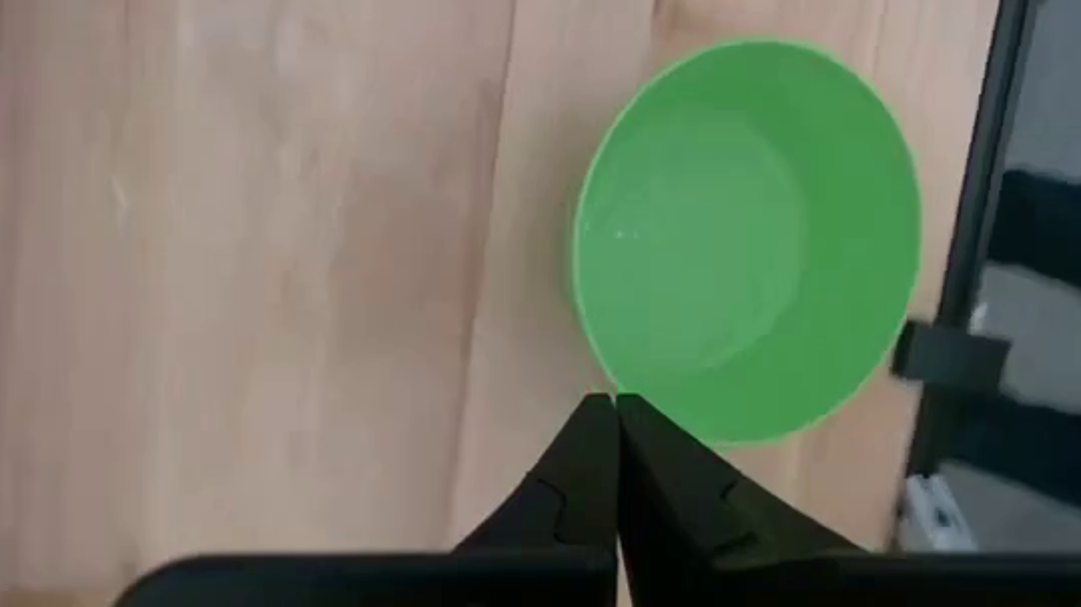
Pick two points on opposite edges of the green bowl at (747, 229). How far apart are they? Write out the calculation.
Physical size ≈ 11.7 cm
Opposite edges: (600, 145), (898, 330)
Apparent size = √((898 - 600)² + (330 - 145)²) = 351 px
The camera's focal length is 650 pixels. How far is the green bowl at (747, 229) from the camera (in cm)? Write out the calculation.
Depth = focal length × physical size / apparent size = 650 × 11.7 / 351 = 21.7 cm
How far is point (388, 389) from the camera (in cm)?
21.3
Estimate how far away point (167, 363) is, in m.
0.191
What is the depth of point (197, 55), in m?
0.181
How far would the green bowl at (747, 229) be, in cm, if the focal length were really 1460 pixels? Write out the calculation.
Depth = focal length × physical size / apparent size = 1460 × 11.7 / 351 = 48.7 cm
